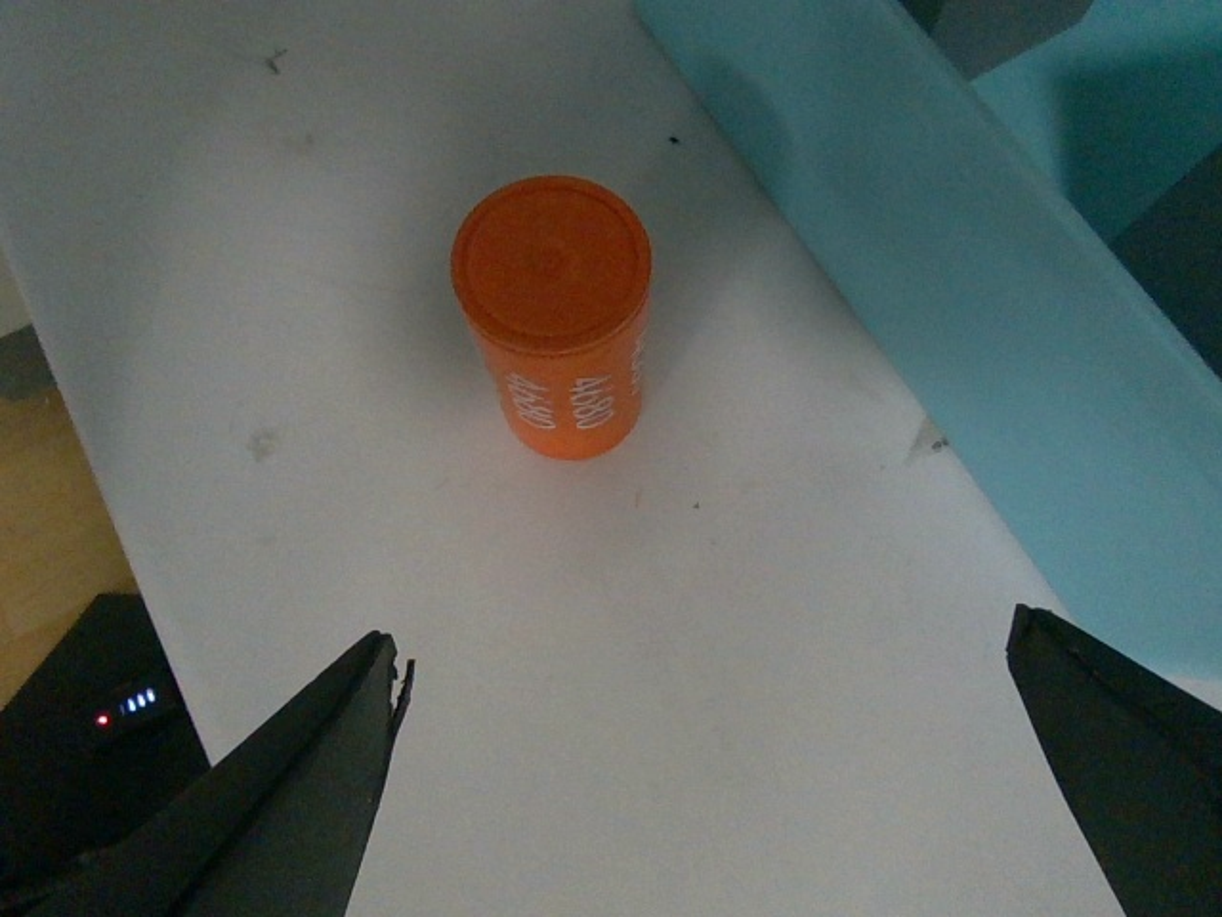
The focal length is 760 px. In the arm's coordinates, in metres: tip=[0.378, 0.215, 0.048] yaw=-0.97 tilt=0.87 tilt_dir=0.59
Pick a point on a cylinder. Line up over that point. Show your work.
Cylinder: at (558, 316)
Going straight down, the gripper lands at: (628, 696)
Gap right in the image ≈ -0.020 m
Gap up in the image ≈ 0.074 m
Image right, in the arm's axes = (cos(yaw), sin(yaw)) = (cos(-0.97), sin(-0.97)) = (0.565, -0.825)
Image up, in the arm's axes = (-sin(yaw), cos(yaw)) = (0.825, 0.565)
Move = gap right · image right + gap up · image up = -0.020 · (0.565, -0.825) + 0.074 · (0.825, 0.565) = (0.050, 0.058) m
New position = tip + move = (0.378, 0.215) + (0.050, 0.058) = (0.428, 0.273) m
Distance to move = √(0.050² + 0.058²) = 0.077 m
Lined up to begin with (within 0.02 m)? 0.077 ≥ 0.02, so no
